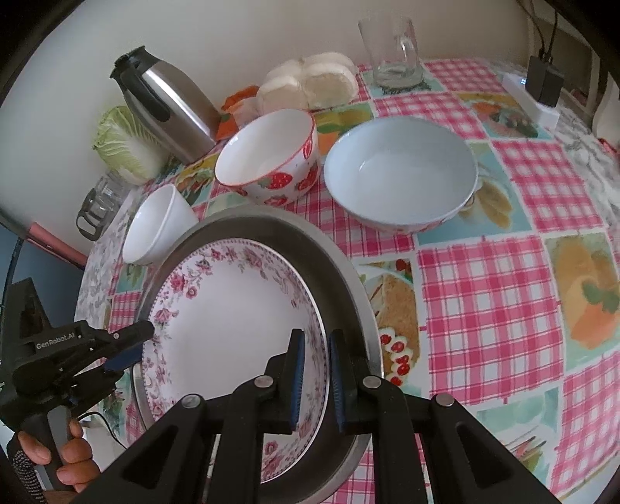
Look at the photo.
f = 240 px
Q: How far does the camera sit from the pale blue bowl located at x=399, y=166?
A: 17.6 cm
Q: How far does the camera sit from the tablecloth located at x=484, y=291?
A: 14.5 cm
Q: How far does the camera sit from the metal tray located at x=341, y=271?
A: 12.3 cm
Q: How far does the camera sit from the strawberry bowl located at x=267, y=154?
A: 24.8 cm
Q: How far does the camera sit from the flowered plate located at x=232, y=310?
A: 17.6 cm
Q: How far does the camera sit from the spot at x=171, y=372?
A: 17.4 cm
